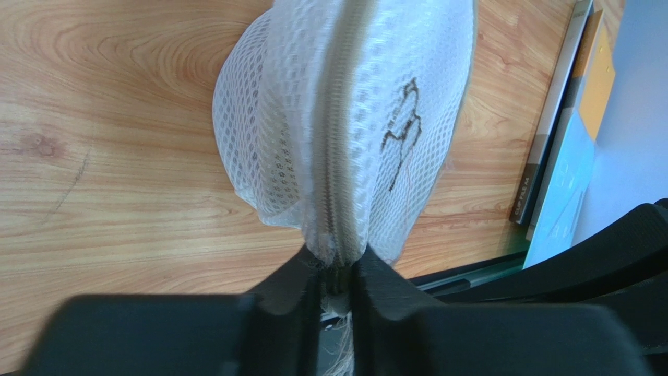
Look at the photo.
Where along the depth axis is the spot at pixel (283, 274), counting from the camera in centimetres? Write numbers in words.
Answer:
Nine centimetres
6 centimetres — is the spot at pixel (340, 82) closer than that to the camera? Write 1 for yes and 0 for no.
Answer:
0
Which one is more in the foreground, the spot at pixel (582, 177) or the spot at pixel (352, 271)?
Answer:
The spot at pixel (352, 271)
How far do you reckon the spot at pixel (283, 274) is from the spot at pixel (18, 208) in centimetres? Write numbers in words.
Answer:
Fifteen centimetres
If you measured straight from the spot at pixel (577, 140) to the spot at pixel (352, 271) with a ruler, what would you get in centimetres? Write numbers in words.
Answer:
Fifty-three centimetres
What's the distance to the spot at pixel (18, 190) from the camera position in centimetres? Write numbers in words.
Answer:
Sixteen centimetres
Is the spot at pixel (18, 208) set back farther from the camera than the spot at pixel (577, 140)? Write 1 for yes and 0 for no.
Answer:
0
